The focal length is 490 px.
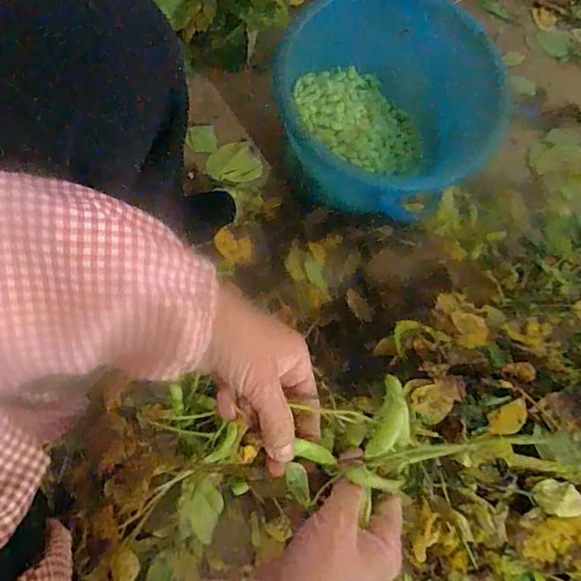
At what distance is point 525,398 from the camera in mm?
520

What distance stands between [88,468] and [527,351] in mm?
456

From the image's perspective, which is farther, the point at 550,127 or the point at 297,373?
the point at 550,127

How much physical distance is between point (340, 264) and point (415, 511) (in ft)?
0.883

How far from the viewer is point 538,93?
31.87 inches

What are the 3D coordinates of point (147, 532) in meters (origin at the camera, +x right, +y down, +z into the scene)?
(-0.144, 0.237, 0.498)

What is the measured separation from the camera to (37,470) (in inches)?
11.62

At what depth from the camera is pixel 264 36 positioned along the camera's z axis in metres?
0.728

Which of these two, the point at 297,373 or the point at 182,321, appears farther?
the point at 297,373

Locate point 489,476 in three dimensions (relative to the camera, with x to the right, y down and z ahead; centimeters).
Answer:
(18.3, 17.1, 50.1)

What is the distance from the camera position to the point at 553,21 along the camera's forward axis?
83.7 cm

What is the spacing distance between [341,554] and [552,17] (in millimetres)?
921

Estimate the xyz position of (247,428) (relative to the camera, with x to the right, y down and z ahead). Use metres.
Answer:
(-0.044, 0.130, 0.481)

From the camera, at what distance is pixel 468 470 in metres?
0.502

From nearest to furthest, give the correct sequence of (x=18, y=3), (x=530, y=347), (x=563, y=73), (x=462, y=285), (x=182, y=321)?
(x=182, y=321), (x=530, y=347), (x=462, y=285), (x=18, y=3), (x=563, y=73)

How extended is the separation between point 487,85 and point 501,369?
370 mm

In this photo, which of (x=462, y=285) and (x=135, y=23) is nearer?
(x=462, y=285)

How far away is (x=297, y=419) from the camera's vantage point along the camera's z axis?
324mm

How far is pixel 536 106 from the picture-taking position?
80.0cm

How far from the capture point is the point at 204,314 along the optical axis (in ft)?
0.855

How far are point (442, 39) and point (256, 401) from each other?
53.8 centimetres

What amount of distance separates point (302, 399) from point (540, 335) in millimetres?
358

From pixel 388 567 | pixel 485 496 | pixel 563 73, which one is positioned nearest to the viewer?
pixel 388 567
